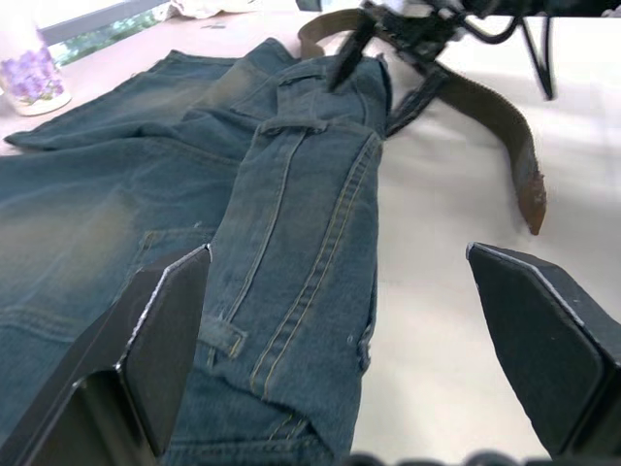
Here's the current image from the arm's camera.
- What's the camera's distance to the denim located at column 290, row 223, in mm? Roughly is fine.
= 238
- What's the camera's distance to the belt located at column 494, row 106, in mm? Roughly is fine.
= 331
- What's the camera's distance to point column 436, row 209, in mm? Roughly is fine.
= 275
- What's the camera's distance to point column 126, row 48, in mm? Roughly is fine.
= 626
